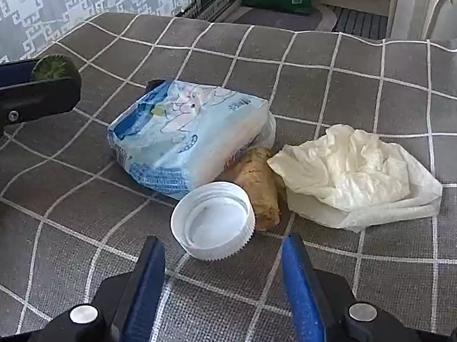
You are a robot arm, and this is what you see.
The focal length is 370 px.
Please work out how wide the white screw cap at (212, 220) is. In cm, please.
I'd say 3.1 cm.
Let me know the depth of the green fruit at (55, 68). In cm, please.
The camera is 17.5 cm from the green fruit at (55, 68).
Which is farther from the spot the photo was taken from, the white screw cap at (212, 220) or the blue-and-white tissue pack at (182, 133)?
It's the blue-and-white tissue pack.
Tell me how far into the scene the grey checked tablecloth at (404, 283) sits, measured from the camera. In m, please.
0.124 m, roughly.
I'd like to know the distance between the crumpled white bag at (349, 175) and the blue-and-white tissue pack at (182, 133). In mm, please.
They're about 77 mm apart.
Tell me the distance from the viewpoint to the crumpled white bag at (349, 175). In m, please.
Close to 0.154 m.
